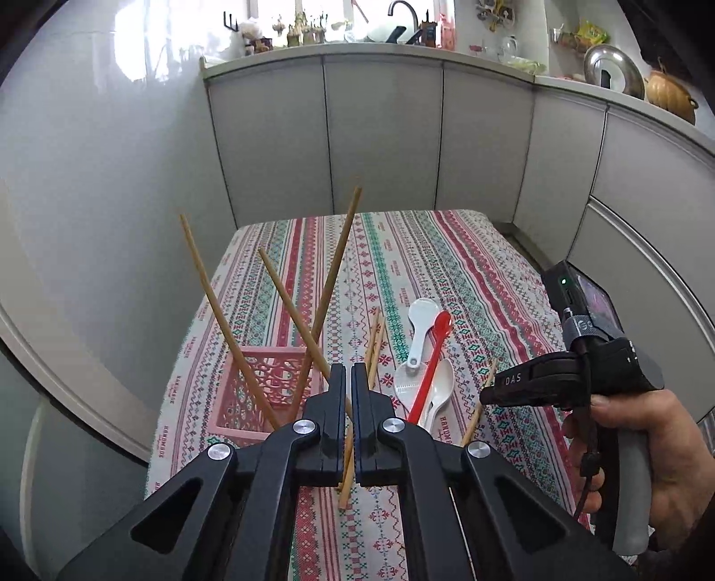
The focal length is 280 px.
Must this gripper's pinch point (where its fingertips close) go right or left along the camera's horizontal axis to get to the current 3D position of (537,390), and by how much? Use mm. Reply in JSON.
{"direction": "right", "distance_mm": 127}

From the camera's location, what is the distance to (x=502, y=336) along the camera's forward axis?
0.329 meters

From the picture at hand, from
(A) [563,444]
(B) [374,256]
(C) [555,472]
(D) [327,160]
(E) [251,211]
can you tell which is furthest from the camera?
(E) [251,211]

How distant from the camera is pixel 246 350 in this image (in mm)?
211

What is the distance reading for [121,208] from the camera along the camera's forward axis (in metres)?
0.385

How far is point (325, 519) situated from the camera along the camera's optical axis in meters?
0.192

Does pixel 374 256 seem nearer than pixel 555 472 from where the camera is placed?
No

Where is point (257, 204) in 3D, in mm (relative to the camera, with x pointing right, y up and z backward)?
(-358, 379, -984)

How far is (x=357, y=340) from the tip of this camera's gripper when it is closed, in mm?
223

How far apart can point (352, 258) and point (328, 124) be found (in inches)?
24.11

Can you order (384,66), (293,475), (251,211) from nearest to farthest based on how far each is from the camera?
1. (293,475)
2. (384,66)
3. (251,211)

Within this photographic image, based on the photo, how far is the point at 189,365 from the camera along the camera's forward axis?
12.45 inches

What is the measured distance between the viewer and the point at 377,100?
2.416ft

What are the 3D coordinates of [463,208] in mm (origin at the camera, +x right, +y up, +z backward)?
(481, 394, -1037)

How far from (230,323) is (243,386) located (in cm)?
18.8

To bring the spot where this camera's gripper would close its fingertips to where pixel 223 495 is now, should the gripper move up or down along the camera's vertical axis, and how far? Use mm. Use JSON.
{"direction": "down", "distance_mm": 16}

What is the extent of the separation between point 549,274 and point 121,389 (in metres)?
0.489

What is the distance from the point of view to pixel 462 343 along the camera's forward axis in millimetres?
332

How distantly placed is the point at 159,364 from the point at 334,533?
0.537m

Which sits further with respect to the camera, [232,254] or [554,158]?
[554,158]

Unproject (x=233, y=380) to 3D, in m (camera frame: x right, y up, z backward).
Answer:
(-0.093, -0.063, -0.201)

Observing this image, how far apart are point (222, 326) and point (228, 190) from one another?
929 mm

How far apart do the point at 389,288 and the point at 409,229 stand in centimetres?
19.4

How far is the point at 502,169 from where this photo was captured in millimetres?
905

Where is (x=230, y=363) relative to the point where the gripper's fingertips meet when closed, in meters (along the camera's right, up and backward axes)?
(-0.095, -0.014, -0.071)

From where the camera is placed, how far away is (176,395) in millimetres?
282

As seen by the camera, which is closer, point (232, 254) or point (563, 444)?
point (563, 444)
